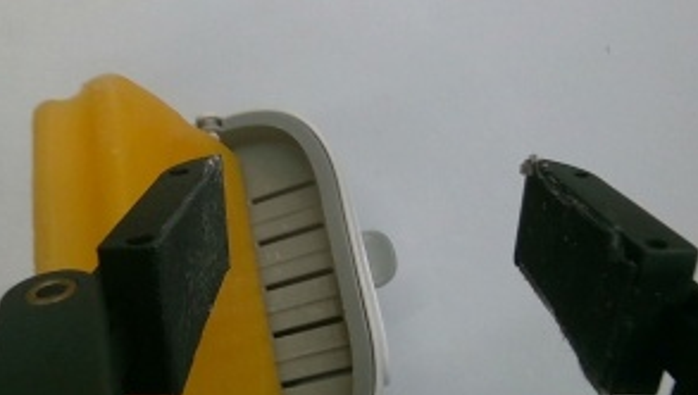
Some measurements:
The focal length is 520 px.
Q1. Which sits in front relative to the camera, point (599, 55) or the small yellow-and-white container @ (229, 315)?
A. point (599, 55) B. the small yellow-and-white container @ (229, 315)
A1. B

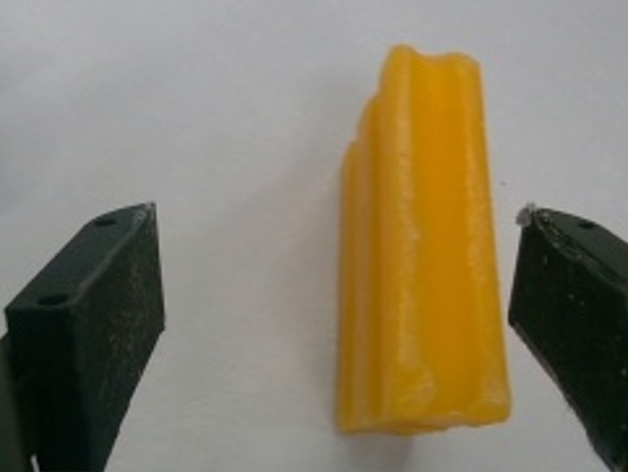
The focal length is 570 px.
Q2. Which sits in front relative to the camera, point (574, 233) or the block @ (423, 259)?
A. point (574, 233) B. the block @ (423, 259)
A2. A

